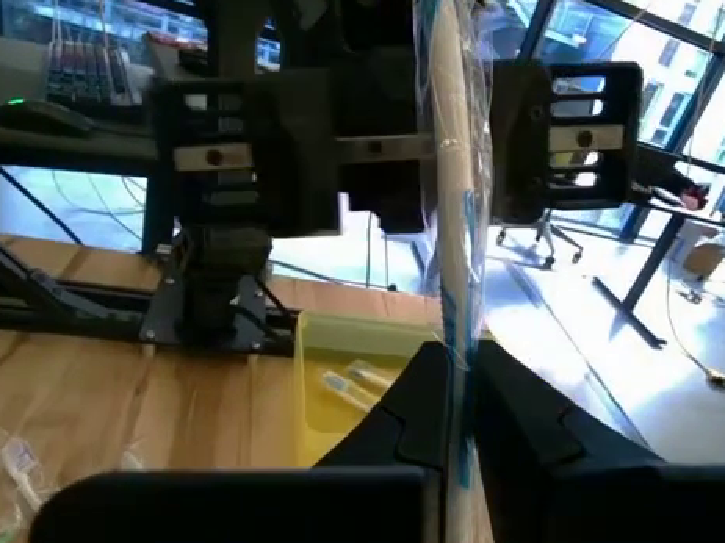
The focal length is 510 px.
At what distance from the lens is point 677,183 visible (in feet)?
8.345

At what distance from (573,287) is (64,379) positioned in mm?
3165

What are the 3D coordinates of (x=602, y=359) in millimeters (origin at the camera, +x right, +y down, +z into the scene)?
(1217, 446, 2458)

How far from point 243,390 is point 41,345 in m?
0.197

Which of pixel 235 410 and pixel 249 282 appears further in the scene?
pixel 249 282

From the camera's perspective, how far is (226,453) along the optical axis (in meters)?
0.466

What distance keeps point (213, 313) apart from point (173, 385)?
0.086 meters

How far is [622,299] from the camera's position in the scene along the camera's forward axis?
3151 millimetres

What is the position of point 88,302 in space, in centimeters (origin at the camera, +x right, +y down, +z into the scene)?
(-28.0, 3.2, 55.3)

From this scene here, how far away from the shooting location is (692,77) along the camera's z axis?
11.528ft

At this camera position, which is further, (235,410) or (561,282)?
(561,282)

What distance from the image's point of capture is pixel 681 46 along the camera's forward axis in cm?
341.0

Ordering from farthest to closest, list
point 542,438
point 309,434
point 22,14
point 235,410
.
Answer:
point 22,14
point 235,410
point 309,434
point 542,438

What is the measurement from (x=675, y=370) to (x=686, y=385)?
0.384ft

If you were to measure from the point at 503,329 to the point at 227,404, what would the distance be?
2.140 metres

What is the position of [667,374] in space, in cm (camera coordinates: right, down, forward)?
(158.5, 53.9, 247.0)

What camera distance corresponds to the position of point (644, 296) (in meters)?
3.320

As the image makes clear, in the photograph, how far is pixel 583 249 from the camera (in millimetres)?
3787

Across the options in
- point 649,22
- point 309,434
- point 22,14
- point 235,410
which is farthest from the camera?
point 649,22

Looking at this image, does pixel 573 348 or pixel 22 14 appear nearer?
pixel 573 348

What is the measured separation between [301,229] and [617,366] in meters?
2.623

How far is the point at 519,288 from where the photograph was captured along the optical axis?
2976 mm

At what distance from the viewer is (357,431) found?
0.219ft
